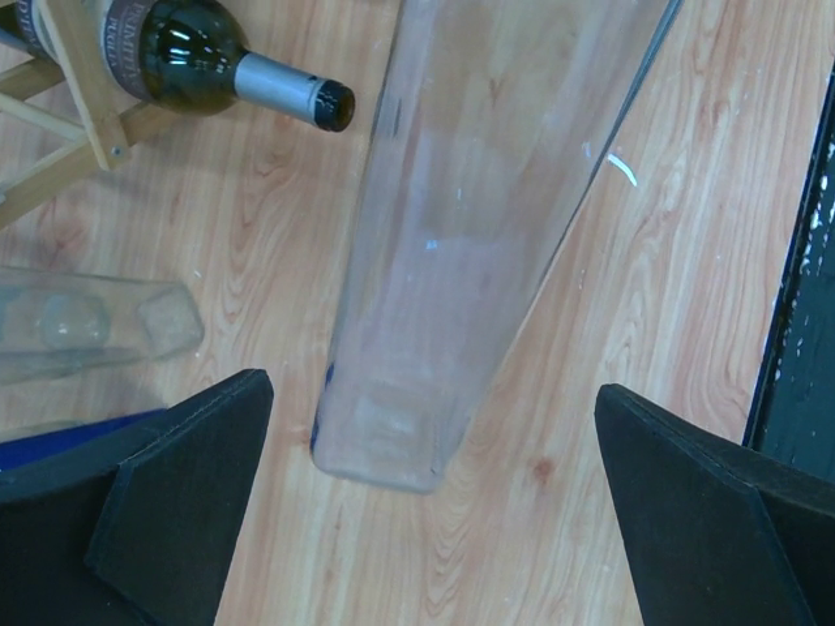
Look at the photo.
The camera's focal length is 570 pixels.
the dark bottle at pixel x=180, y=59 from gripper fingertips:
294 mm
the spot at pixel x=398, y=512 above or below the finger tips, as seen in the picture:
below
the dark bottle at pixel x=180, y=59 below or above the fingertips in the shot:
above
